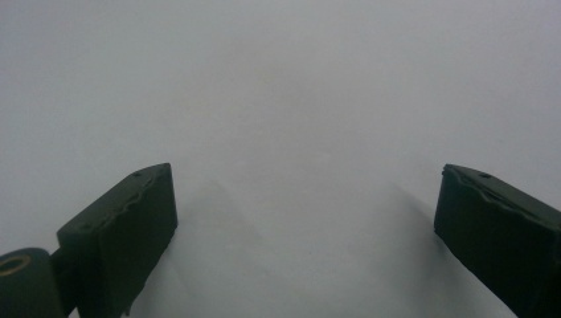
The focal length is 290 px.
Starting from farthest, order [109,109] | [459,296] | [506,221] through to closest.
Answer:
[109,109] > [459,296] > [506,221]

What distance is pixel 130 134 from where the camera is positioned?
0.378ft

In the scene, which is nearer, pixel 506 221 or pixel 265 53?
pixel 506 221

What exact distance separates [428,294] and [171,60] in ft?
0.458

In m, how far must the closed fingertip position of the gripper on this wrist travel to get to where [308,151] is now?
0.010

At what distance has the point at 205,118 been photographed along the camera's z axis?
11.9 cm

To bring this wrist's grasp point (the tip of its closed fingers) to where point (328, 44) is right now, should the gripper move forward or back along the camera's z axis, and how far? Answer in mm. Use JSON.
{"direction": "forward", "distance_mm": 30}

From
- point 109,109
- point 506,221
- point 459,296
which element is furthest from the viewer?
point 109,109

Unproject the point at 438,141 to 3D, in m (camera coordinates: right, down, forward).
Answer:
(0.065, -0.007, 0.118)

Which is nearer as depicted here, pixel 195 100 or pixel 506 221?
pixel 506 221

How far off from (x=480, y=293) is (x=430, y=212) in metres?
0.029

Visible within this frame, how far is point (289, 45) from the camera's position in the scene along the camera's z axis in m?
0.141

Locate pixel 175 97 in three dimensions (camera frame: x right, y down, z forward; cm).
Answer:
(-4.5, -2.6, 12.4)

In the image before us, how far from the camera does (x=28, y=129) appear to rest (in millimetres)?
115

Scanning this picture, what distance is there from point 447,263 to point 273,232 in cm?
6.0

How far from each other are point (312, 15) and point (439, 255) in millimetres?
128

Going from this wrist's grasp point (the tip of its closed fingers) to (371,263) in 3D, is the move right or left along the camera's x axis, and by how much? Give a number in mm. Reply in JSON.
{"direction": "right", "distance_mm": 21}

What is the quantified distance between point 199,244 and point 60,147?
6.9 cm

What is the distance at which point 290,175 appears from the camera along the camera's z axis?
109 millimetres

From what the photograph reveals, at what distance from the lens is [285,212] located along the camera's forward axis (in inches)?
4.03

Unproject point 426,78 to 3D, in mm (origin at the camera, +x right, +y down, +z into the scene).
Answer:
(68, -37, 134)

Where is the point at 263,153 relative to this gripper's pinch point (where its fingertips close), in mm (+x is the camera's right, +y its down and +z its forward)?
(-15, -9, 1)

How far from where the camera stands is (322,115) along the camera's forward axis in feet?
0.400

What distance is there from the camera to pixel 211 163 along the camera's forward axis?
110mm

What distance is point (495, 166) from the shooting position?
0.113 metres
